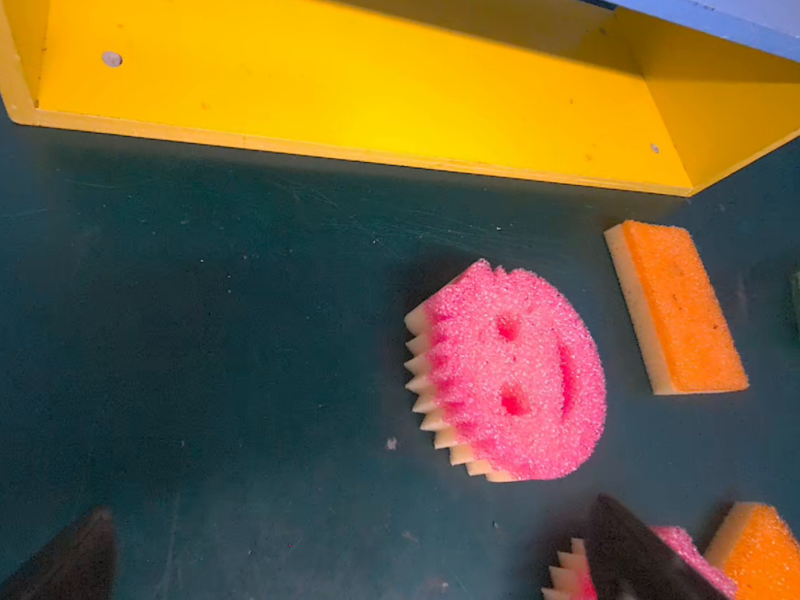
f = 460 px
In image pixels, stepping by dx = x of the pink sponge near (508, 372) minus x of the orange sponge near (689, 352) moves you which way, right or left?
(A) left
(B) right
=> A
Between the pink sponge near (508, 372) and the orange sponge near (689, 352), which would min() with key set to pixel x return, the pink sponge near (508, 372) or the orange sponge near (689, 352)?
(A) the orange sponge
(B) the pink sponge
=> B
